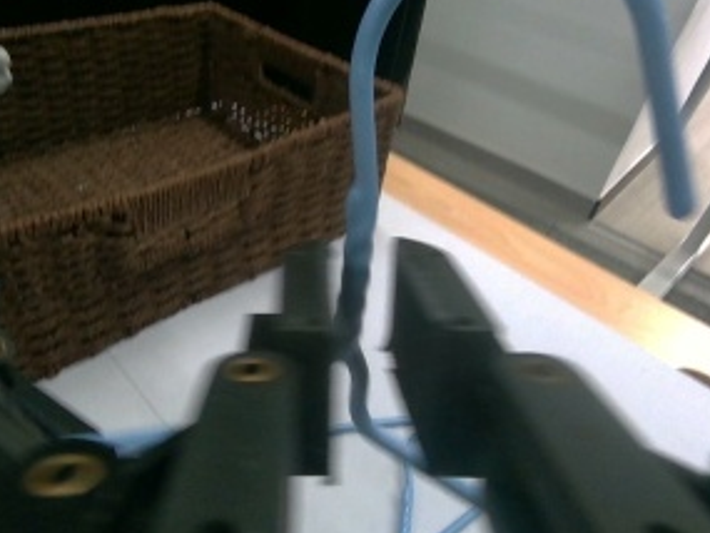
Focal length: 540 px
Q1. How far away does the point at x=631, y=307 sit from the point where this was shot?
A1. 48.3 cm

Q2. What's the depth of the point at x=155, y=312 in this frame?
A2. 35.2 cm

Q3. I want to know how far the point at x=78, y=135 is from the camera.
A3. 50.4 cm

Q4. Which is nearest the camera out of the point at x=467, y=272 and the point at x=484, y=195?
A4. The point at x=467, y=272

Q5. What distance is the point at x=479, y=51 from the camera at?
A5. 177.1 cm

